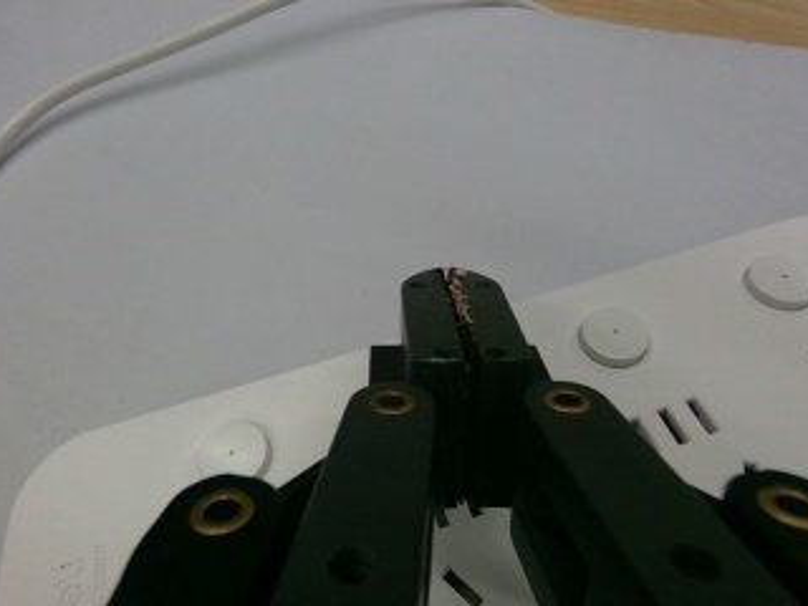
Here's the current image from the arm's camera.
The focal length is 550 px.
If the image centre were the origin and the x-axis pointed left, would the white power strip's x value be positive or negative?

Negative.

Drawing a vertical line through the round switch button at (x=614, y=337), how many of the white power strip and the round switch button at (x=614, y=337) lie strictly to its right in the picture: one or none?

One.

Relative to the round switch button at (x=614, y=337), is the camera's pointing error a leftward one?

Yes.

